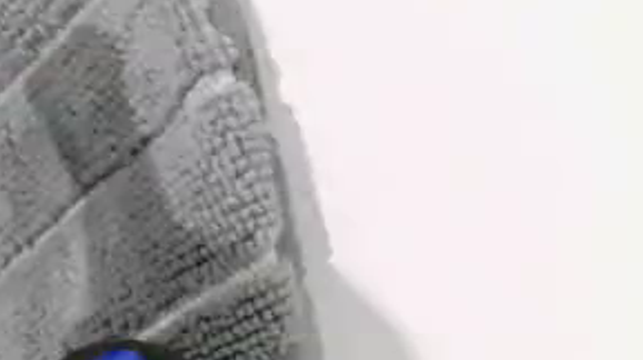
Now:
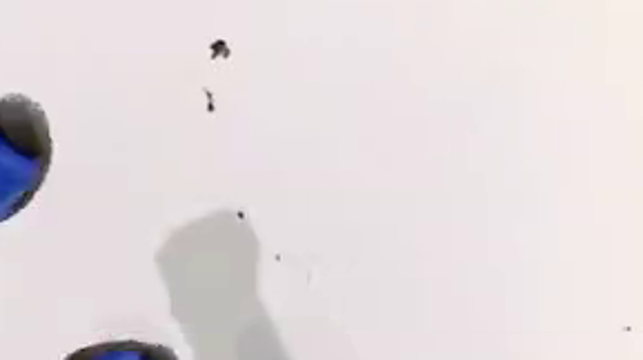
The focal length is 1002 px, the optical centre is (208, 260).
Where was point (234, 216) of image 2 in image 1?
moved
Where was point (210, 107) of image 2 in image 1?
moved
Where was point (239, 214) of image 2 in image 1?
moved
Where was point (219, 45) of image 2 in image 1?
moved
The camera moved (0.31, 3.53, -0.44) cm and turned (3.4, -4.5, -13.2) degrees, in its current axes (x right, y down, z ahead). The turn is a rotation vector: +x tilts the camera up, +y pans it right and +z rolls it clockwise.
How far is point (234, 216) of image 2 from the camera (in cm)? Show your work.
Same point in image 1: it moved, so can't triangulate
Depth by eye ≈ 15.9 cm
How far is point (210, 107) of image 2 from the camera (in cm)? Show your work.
Same point in image 1: it moved, so can't triangulate
Depth by eye ≈ 16.2 cm
